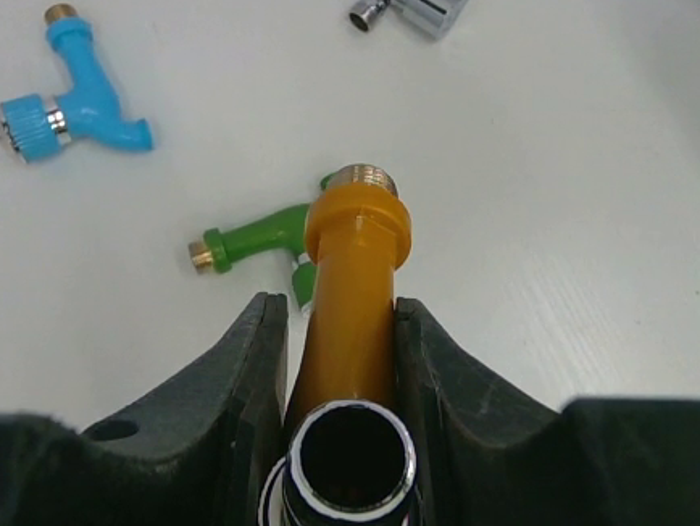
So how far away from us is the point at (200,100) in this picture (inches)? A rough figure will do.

approximately 16 inches

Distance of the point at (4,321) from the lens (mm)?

approximately 367 millimeters

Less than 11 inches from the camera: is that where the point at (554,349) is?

no

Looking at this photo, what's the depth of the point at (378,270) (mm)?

approximately 141 millimeters

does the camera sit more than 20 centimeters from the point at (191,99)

yes

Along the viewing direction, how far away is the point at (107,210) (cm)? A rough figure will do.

approximately 38 centimeters

